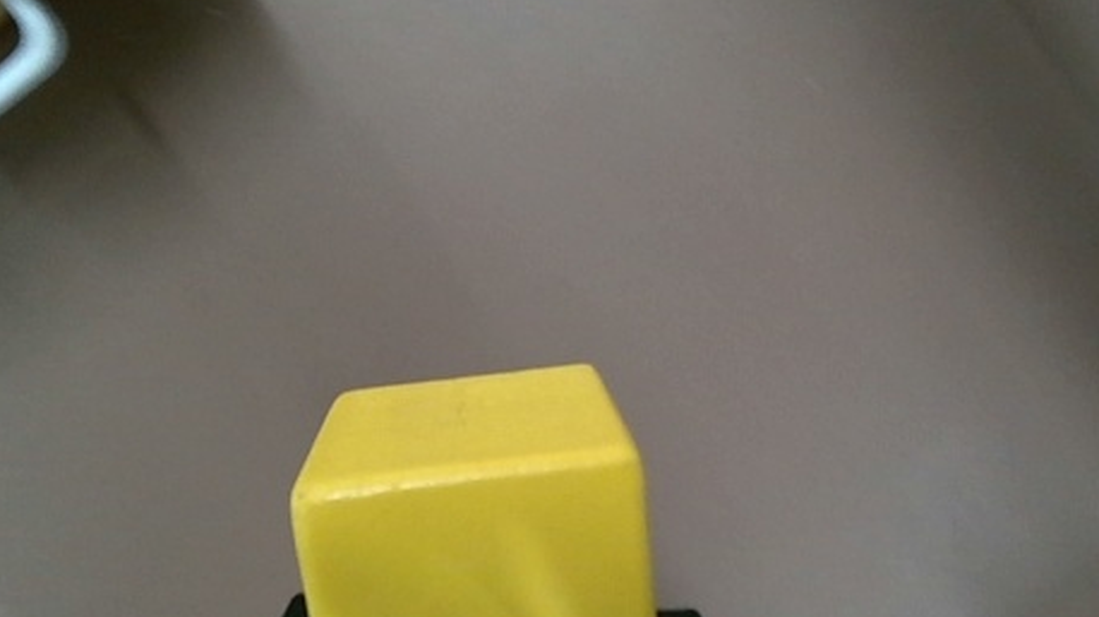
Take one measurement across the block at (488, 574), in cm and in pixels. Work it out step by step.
True span: about 4.8 cm
Edge pixels: (305, 601), (649, 552)
Apparent span = sqrt((649 - 305)^2 + (601 - 552)^2) = 347 px
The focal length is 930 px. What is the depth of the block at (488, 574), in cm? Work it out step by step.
Depth = focal length * true span / apparent span = 930 * 4.8 / 347 = 12.9 cm
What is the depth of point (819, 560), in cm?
57.1
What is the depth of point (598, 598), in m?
0.13
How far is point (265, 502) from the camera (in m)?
0.57
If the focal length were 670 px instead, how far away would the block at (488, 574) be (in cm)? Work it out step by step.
Depth = focal length * true span / apparent span = 670 * 4.8 / 347 = 9.3 cm
